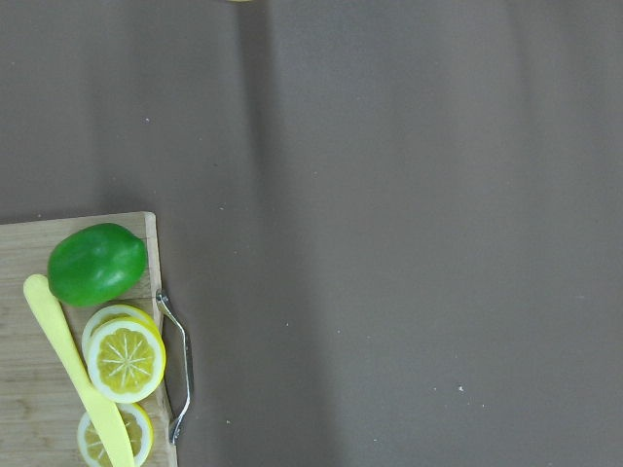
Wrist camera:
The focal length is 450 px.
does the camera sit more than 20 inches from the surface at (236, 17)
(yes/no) no
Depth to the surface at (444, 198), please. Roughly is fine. The surface at (444, 198) lies at roughly 13 inches from the camera.
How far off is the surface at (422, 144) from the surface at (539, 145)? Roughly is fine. distance from the surface at (539, 145) to the surface at (422, 144) is roughly 3 inches
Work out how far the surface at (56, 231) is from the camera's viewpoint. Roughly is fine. Measured from the camera, the surface at (56, 231) is 13 inches away.
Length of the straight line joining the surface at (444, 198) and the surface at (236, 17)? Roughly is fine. Taking depth into account, the surface at (444, 198) and the surface at (236, 17) are 8 inches apart.
